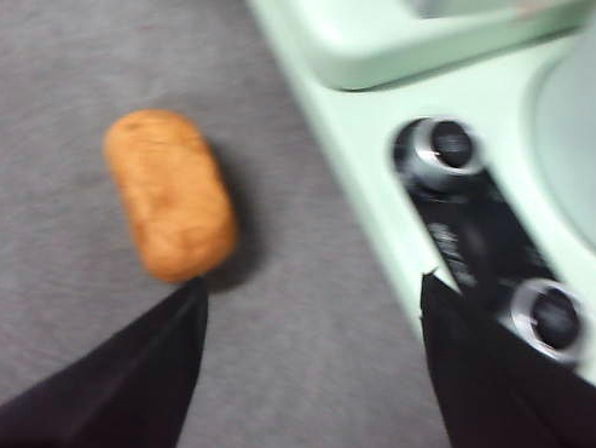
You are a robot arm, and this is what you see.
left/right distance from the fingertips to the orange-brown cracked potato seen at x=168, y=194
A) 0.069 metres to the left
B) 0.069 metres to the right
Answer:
A) 0.069 metres to the left
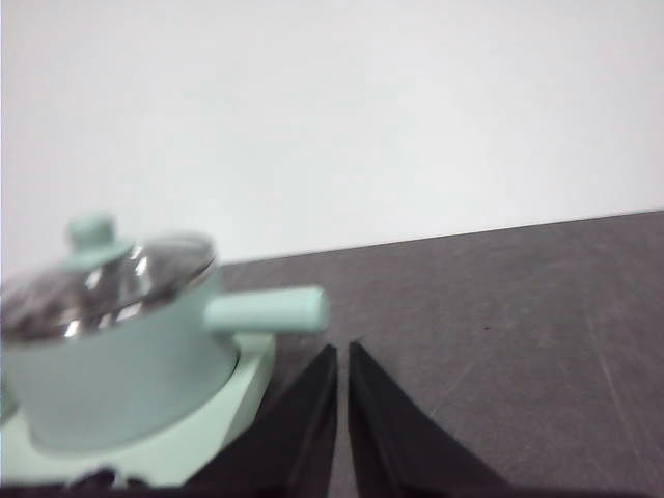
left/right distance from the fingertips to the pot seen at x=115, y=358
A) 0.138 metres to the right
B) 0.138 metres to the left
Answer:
B) 0.138 metres to the left
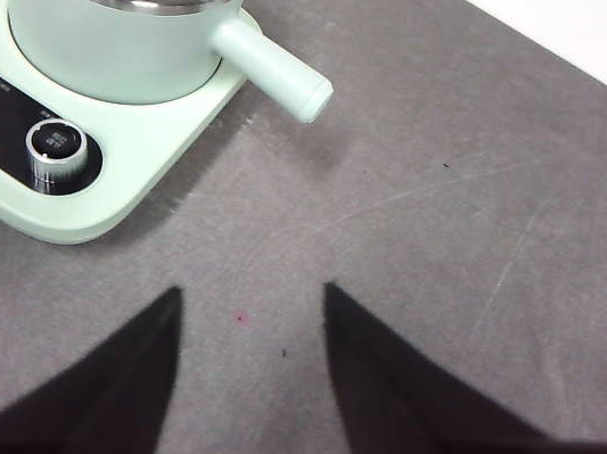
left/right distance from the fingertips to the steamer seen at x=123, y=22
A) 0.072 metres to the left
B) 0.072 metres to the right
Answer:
A) 0.072 metres to the left
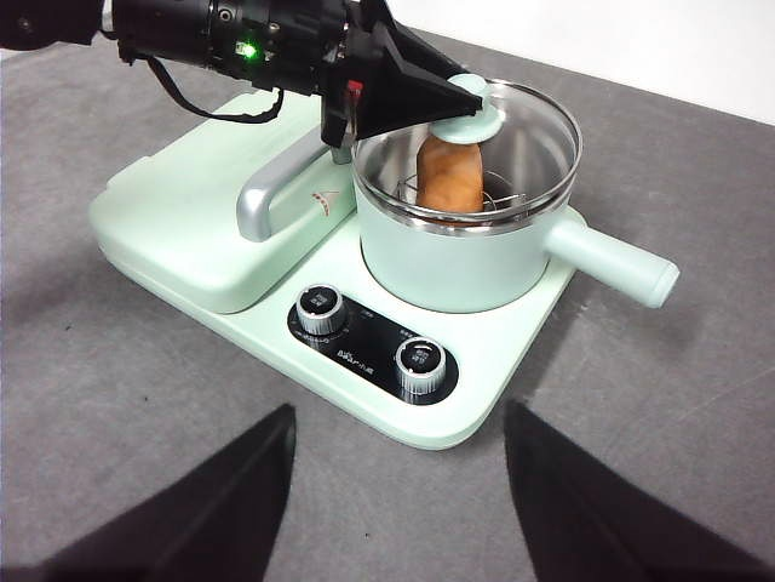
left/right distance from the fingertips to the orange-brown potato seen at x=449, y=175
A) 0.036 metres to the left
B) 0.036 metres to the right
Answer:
B) 0.036 metres to the right
